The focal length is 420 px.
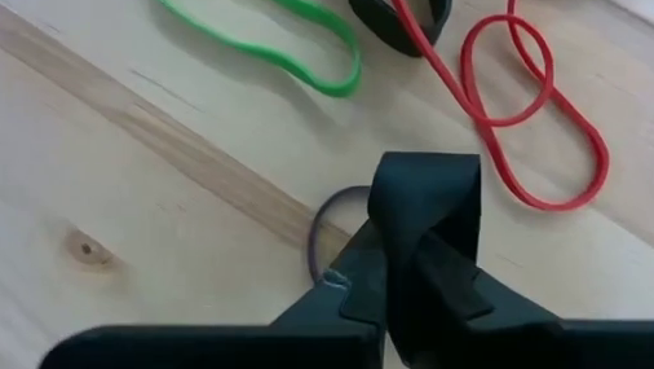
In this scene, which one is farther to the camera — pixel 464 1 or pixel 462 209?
pixel 464 1

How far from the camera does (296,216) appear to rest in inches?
4.91

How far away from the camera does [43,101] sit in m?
0.134

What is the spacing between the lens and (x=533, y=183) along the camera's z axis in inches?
4.57

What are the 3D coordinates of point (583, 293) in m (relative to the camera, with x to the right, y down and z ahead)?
(0.073, 0.031, 0.115)

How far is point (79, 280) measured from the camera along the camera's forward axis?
5.24 inches

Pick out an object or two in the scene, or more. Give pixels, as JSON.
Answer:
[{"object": "dark band", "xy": [334, 224]}]

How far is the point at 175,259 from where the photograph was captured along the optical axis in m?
0.129

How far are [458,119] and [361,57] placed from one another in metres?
0.034

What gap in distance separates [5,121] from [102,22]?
0.043 m

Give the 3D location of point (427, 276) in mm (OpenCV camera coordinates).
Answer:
(18, 16, 74)

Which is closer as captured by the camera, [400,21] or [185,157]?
[400,21]

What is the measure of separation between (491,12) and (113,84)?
11.6 cm

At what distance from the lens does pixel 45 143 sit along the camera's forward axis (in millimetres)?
134

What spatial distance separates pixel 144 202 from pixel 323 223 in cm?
5.5

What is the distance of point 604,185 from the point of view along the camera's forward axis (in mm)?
114

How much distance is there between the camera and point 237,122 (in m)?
0.127
